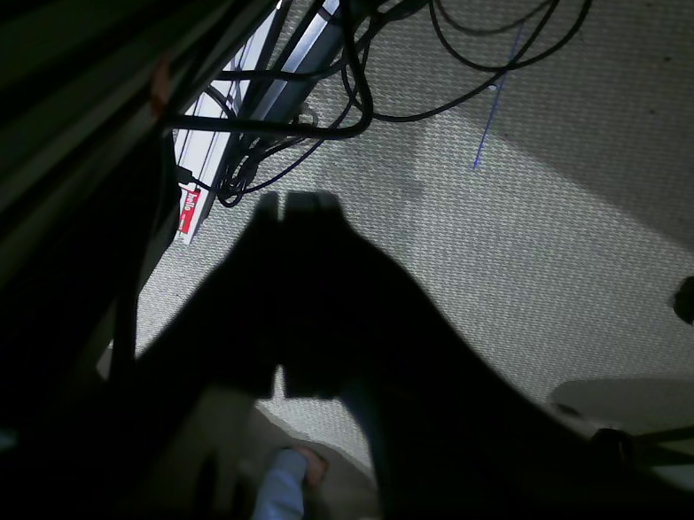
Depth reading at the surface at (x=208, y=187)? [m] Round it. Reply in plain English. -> Approximately 0.62 metres.
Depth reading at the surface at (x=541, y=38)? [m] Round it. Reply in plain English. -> Approximately 0.52 metres.
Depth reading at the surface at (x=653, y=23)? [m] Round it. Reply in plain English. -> Approximately 0.50 metres.
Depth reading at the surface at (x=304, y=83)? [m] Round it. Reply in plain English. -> Approximately 0.54 metres.
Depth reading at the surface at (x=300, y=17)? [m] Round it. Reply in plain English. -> Approximately 0.51 metres.
